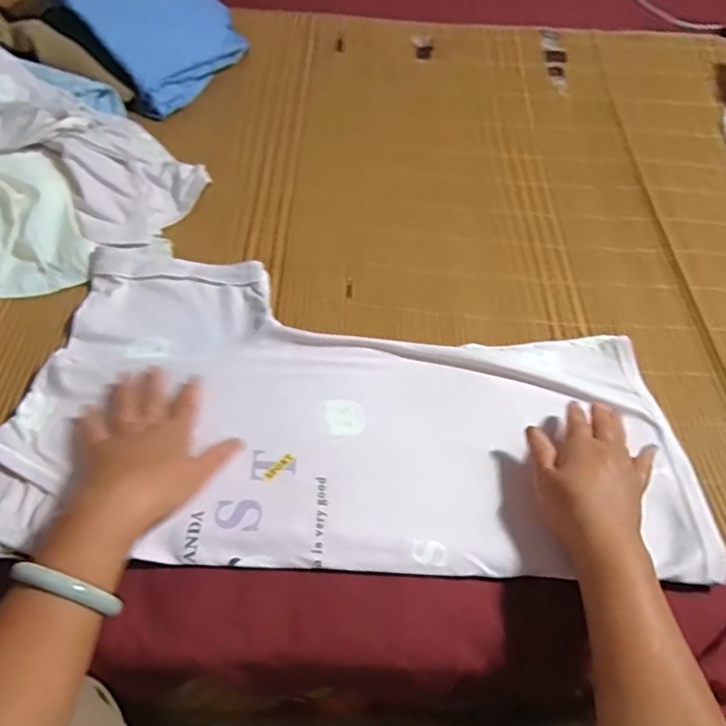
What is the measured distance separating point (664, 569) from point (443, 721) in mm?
249

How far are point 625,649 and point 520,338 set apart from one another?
1.201ft

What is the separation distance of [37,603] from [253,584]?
0.508 ft

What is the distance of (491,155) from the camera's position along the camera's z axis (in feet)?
2.938

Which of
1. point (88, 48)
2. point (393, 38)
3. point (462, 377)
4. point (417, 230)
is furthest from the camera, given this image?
point (393, 38)

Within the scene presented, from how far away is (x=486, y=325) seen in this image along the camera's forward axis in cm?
66.5

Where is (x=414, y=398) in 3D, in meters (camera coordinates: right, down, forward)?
(0.051, 0.038, 0.572)

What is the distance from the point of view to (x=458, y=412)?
0.568 metres

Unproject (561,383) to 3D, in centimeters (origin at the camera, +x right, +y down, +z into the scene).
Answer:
(20.7, 2.4, 60.6)

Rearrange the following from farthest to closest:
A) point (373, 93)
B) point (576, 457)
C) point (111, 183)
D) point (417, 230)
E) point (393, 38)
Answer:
point (393, 38)
point (373, 93)
point (417, 230)
point (111, 183)
point (576, 457)

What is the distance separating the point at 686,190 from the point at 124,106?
79.6 cm

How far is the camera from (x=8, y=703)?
308mm

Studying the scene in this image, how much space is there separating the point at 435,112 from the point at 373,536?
72.2 centimetres

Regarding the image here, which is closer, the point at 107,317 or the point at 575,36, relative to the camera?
the point at 107,317

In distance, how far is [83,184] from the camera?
655 millimetres

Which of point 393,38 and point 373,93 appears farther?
point 393,38

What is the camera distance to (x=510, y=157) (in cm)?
89.3

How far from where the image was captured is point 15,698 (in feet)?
1.020

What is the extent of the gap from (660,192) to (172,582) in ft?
2.675

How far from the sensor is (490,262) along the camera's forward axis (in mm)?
739

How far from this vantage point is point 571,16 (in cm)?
121.6

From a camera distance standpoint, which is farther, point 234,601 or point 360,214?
point 360,214

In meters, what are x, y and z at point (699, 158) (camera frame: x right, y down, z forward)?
(0.499, -0.294, 0.915)
